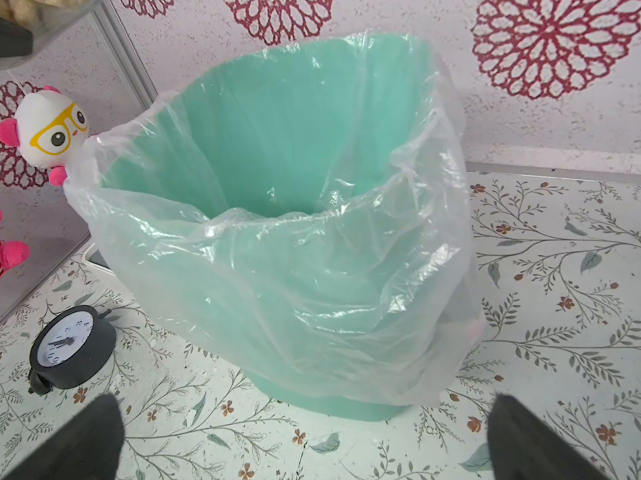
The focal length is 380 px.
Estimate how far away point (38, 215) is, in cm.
68.3
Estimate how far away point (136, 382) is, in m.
0.44
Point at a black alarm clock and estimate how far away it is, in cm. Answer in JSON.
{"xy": [73, 346], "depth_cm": 45.4}
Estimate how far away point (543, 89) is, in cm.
49.4
